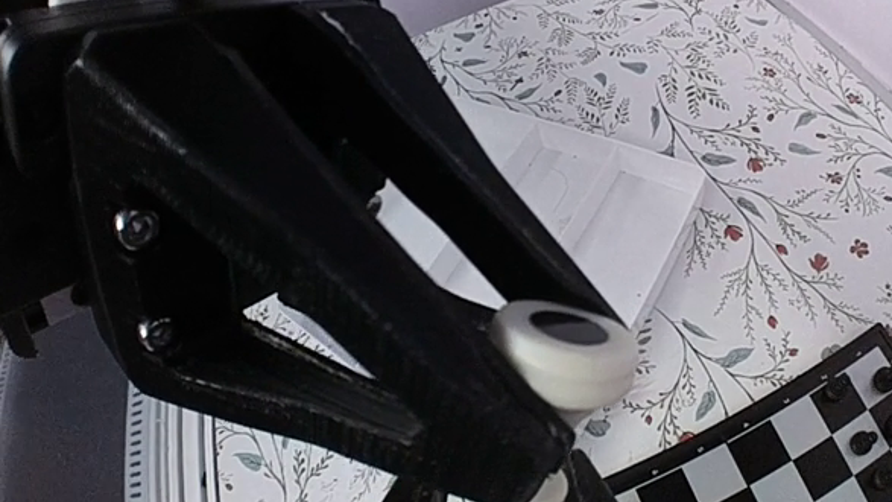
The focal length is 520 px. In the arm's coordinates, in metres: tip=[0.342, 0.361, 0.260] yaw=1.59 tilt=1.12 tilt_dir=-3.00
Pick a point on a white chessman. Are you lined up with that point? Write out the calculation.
White chessman: at (575, 355)
Where the gripper would land, going straight down: (495, 471)
Gap right in the image ~ 0.021 m
Gap up in the image ~ 0.006 m
Image right, in the arm's axes = (cos(yaw), sin(yaw)) = (cos(1.59), sin(1.59)) = (-0.019, 1.000)
Image up, in the arm's axes = (-sin(yaw), cos(yaw)) = (-1.000, -0.019)
Move = gap right * image right + gap up * image up = 0.021 * (-0.019, 1.000) + 0.006 * (-1.000, -0.019) = (-0.006, 0.021) m
New position = tip + move = (0.342, 0.361) + (-0.006, 0.021) = (0.336, 0.382) m
Length of the move = sqrt((-0.006)**2 + 0.021**2) = 0.022 m
Lined up (within 0.02 m)? 0.022 >= 0.02, so no
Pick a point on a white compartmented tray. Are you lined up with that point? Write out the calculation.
White compartmented tray: at (619, 203)
Where the gripper would land, going straight down: (495, 471)
Gap right in the image ~ 0.049 m
Gap up in the image ~ 0.244 m
Image right, in the arm's axes = (cos(yaw), sin(yaw)) = (cos(1.59), sin(1.59)) = (-0.019, 1.000)
Image up, in the arm's axes = (-sin(yaw), cos(yaw)) = (-1.000, -0.019)
Move = gap right * image right + gap up * image up = 0.049 * (-0.019, 1.000) + 0.244 * (-1.000, -0.019) = (-0.245, 0.044) m
New position = tip + move = (0.342, 0.361) + (-0.245, 0.044) = (0.097, 0.405) m
Length of the move = sqrt((-0.245)**2 + 0.044**2) = 0.249 m
Lined up (within 0.02 m)? 0.249 >= 0.02, so no
